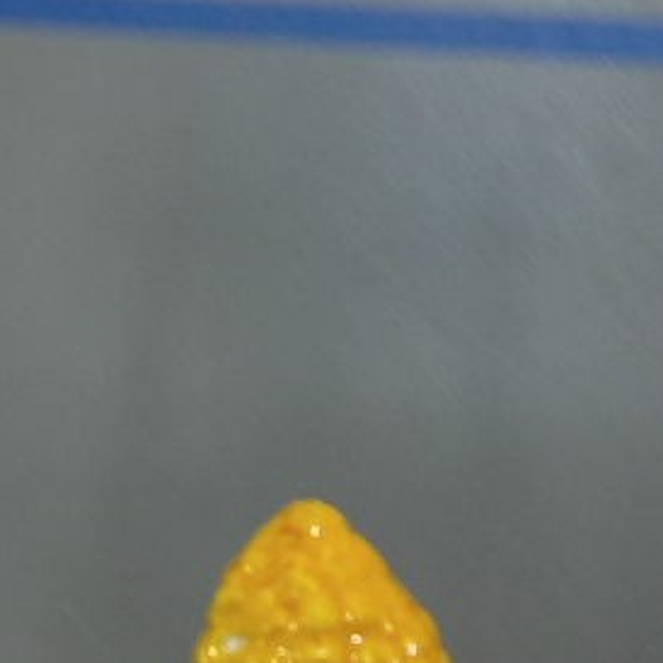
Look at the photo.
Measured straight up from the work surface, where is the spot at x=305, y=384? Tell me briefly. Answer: It's 0 mm up.
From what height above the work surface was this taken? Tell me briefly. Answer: It's 219 mm up.
